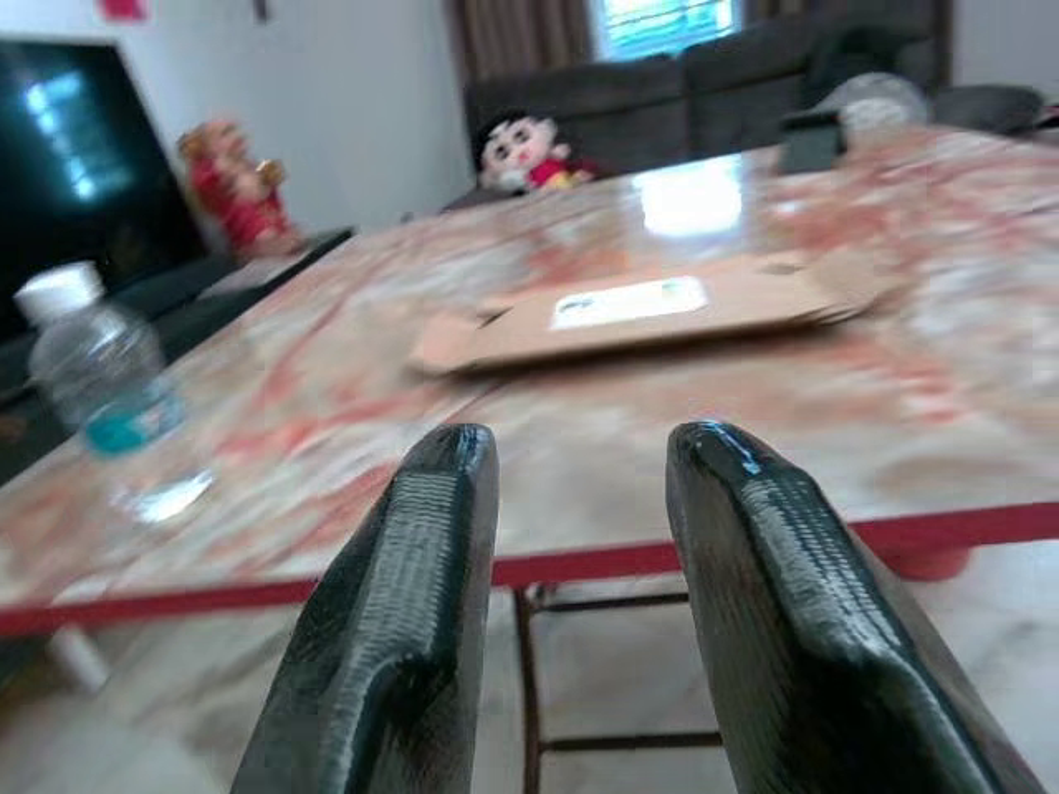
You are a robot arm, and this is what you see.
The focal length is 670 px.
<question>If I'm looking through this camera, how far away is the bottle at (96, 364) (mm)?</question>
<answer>The bottle at (96, 364) sits about 337 mm away.</answer>
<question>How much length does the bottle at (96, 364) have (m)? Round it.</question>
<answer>close to 0.14 m</answer>
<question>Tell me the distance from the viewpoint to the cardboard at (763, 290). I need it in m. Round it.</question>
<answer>About 0.43 m.</answer>
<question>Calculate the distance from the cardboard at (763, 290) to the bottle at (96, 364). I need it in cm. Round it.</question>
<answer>Around 39 cm.</answer>
